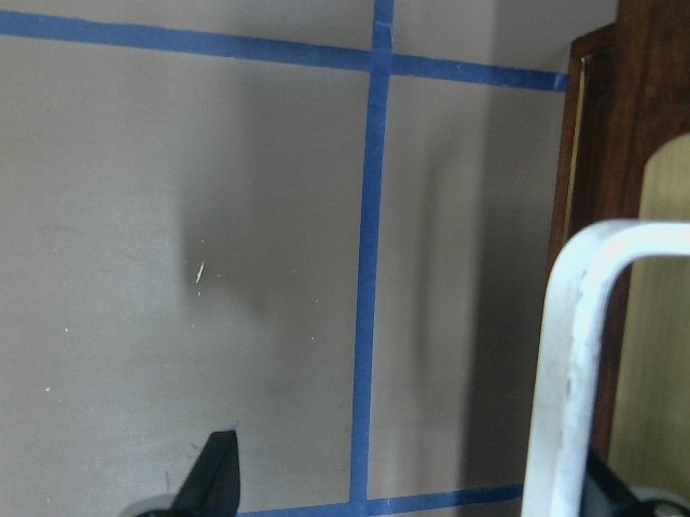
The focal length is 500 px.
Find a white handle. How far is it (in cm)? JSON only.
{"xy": [571, 355], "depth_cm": 12.9}
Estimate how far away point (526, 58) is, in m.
0.269
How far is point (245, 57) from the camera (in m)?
0.237
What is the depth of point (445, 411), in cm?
30.4
